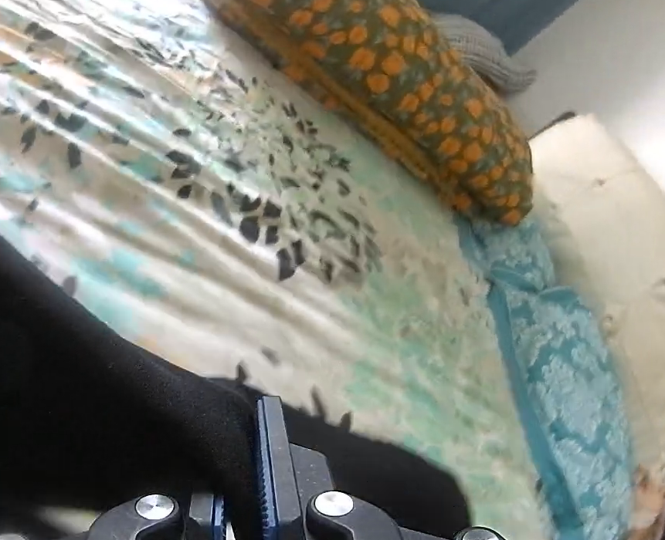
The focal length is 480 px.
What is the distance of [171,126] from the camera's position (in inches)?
19.88

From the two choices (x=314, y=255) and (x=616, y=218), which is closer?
(x=314, y=255)

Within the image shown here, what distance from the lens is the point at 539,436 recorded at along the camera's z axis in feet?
2.690

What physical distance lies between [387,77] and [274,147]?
1.192 feet

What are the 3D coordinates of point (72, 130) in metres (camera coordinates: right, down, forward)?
(-0.229, -0.131, 0.373)

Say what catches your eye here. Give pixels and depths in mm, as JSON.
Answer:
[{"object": "leaf-print sheet", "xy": [127, 148], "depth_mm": 423}]

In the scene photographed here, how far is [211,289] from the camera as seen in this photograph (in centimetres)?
40.6

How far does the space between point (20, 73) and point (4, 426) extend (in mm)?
400

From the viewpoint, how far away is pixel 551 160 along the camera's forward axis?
1.535 m

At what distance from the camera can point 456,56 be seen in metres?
1.014

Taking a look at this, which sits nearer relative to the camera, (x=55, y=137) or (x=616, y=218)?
(x=55, y=137)

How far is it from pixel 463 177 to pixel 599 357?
55.4 cm

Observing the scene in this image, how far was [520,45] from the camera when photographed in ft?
7.488

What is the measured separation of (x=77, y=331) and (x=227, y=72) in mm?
707

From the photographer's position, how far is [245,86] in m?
0.740

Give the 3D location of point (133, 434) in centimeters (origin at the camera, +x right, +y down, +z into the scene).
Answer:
(-5.1, 4.3, 11.1)

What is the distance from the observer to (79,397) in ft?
0.366

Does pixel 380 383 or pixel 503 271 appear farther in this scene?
pixel 503 271
